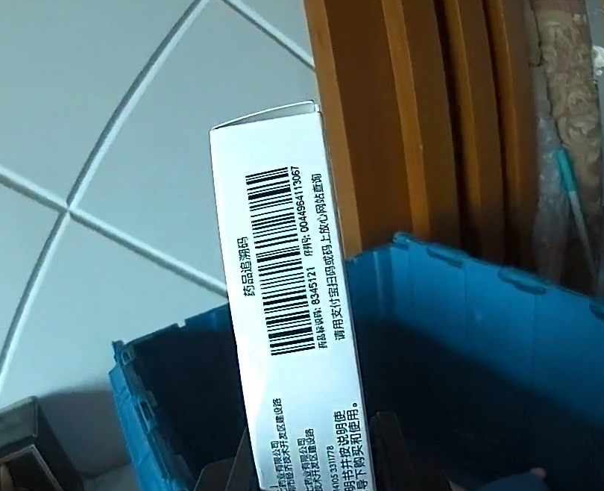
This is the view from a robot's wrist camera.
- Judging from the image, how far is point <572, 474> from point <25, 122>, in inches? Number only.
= 33.3
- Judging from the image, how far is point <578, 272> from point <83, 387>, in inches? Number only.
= 46.6
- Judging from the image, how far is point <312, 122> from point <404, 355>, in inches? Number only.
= 23.3
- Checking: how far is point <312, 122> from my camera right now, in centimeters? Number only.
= 9.3
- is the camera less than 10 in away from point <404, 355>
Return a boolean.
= False
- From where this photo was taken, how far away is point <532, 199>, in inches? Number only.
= 37.8
